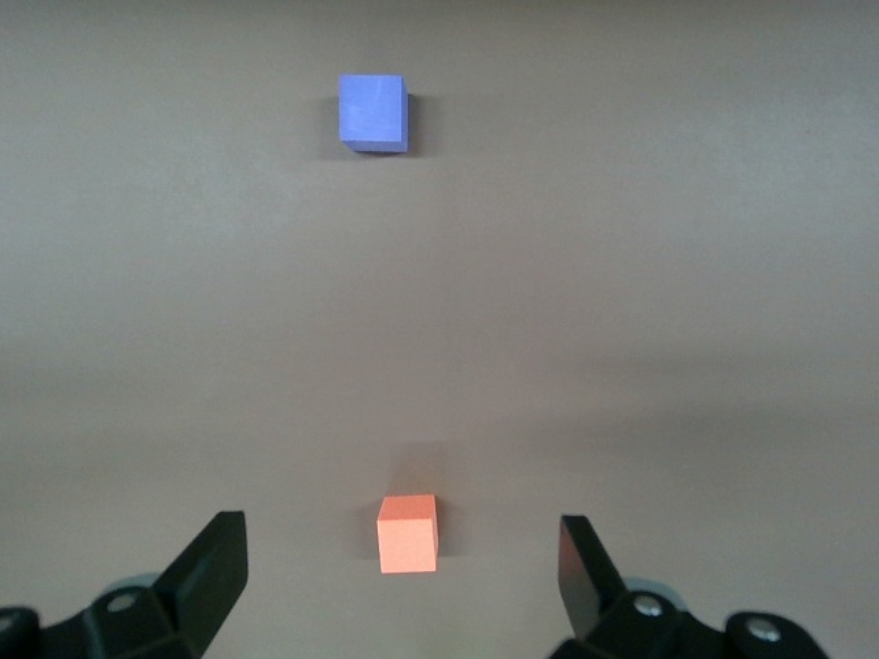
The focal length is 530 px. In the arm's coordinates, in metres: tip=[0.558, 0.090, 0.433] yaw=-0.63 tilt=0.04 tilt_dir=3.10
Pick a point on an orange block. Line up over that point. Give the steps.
Orange block: pixel (407, 518)
Going straight down, the gripper lands at: (443, 330)
Error right in the image ≈ -0.042 m
Error up in the image ≈ -0.202 m
Image right, in the arm's axes = (cos(yaw), sin(yaw)) = (cos(-0.63), sin(-0.63)) = (0.808, -0.589)
Image up, in the arm's axes = (-sin(yaw), cos(yaw)) = (0.589, 0.808)
Move = error right × image right + error up × image up = -0.042 × (0.808, -0.589) + (-0.202) × (0.589, 0.808) = (-0.153, -0.138) m
New position = tip + move = (0.558, 0.090) + (-0.153, -0.138) = (0.405, -0.048) m
Length of the move = √((-0.153)² + (-0.138)²) = 0.206 m
Lined up before moving (within 0.02 m)? 0.206 ≥ 0.02, so no
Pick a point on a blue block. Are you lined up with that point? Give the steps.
Blue block: pixel (374, 102)
Going straight down, the gripper lands at: (443, 330)
Error right in the image ≈ -0.059 m
Error up in the image ≈ 0.225 m
Image right, in the arm's axes = (cos(yaw), sin(yaw)) = (cos(-0.63), sin(-0.63)) = (0.808, -0.589)
Image up, in the arm's axes = (-sin(yaw), cos(yaw)) = (0.589, 0.808)
Move = error right × image right + error up × image up = -0.059 × (0.808, -0.589) + 0.225 × (0.589, 0.808) = (0.085, 0.217) m
New position = tip + move = (0.558, 0.090) + (0.085, 0.217) = (0.643, 0.307) m
Length of the move = √(0.085² + 0.217²) = 0.233 m
Lined up (within 0.02 m)? 0.233 ≥ 0.02, so no
